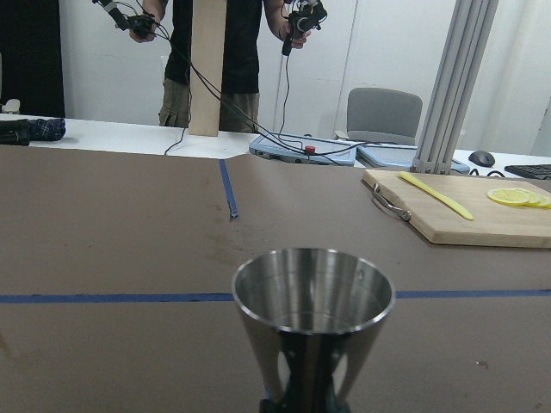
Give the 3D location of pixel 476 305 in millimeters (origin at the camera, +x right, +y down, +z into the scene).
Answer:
(184, 89, 368)

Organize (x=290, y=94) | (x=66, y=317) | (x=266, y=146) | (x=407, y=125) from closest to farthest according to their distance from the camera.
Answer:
(x=66, y=317)
(x=266, y=146)
(x=407, y=125)
(x=290, y=94)

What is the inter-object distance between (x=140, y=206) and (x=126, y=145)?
0.657 meters

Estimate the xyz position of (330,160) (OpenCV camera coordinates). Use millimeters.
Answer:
(145, -130, 1072)

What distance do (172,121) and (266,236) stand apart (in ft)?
4.192

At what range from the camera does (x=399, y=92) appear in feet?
7.513

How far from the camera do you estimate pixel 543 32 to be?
2272 millimetres

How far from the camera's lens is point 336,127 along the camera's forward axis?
2738 mm

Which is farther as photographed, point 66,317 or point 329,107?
point 329,107

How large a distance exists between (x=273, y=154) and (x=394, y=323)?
810mm

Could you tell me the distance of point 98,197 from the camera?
48.8cm

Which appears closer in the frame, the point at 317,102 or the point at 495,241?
the point at 495,241

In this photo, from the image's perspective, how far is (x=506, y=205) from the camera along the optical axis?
594 millimetres

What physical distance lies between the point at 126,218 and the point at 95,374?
0.225 meters

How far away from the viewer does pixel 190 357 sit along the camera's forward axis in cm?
26.7

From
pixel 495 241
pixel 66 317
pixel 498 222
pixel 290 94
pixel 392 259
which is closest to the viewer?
pixel 66 317

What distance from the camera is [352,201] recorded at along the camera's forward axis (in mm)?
583

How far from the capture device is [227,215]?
0.486 metres

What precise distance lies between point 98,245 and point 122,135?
0.862 metres

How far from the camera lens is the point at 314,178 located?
0.662 m

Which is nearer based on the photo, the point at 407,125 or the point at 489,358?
the point at 489,358

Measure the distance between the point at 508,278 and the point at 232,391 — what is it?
0.329 metres

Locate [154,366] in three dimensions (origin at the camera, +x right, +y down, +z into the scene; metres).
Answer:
(-0.078, 0.101, 0.256)
